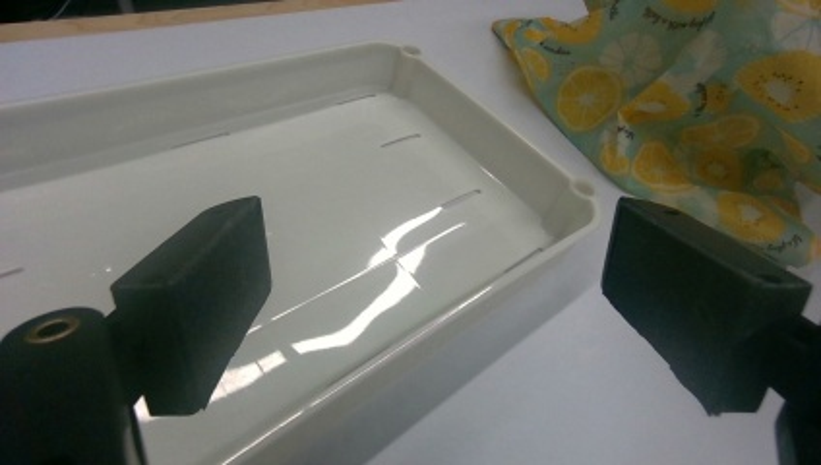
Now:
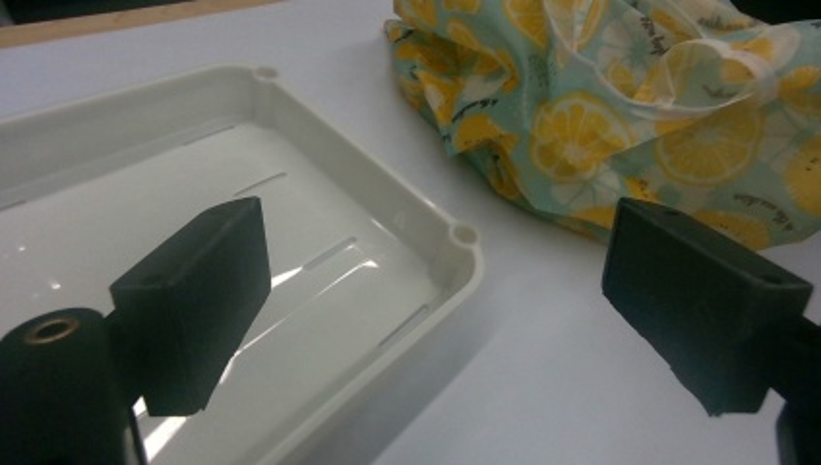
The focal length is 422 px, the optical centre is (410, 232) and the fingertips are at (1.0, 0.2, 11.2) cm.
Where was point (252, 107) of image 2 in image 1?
[392, 79]
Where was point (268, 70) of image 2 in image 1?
[412, 49]
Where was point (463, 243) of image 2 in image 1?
[584, 194]
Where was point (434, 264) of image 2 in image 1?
[549, 216]
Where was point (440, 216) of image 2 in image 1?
[563, 173]
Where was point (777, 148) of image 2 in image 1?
out of view
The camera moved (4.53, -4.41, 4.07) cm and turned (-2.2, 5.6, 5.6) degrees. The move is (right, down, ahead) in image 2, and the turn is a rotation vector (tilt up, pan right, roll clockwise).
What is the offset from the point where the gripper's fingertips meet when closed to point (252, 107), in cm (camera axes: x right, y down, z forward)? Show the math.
Match in image 1: (392, 79)
Lens distortion: small
With the camera's turn undone = (392, 79) rotated by (2.2, -5.6, -5.6) degrees = (334, 63)
Parallax in x = 334 - 252 = 82 px
Pixels from centre = 334 - 410 = -76 px
Depth = (focal length × move right - pixels from centre × move ahead) / parallax = (422 × 4.53 - (-76) × 4.07) / 82 = (1911.66 - (-309.32)) / 82 = 2220.98 / 82 = 27.1 cm
Right of the camera = (x - centre x) × depth / focal length = (252 - 410) × 27.1 / 422 = -10.1 cm
Down from the camera = (y - centre y) × depth / focal length = (107 - 232) × 27.1 / 422 = -8.0 cm
From the fingertips = (right, down, depth) - fingertips = (-10.1, -8.0, 27.1) - (1.0, 0.2, 11.2) = (-11.1, -8.2, 15.9) cm
Would closing now pinch that exact spot? no
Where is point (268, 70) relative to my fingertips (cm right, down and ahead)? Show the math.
Match in image 1: (412, 49)
Lens distortion: small
With the camera's turn undone = (412, 49) rotated by (2.2, -5.6, -5.6) degrees = (351, 31)
Parallax in x = 351 - 268 = 83 px
Pixels from centre = 351 - 410 = -59 px
Depth = (focal length × move right - pixels from centre × move ahead) / parallax = (422 × 4.53 - (-59) × 4.07) / 83 = (1911.66 - (-240.13)) / 83 = 2151.79 / 83 = 25.9 cm
Right of the camera = (x - centre x) × depth / focal length = (268 - 410) × 25.9 / 422 = -8.7 cm
Down from the camera = (y - centre y) × depth / focal length = (70 - 232) × 25.9 / 422 = -9.9 cm
From the fingertips = (right, down, depth) - fingertips = (-8.7, -9.9, 25.9) - (1.0, 0.2, 11.2) = (-9.7, -10.1, 14.7) cm
Would closing now pinch that exact spot? no
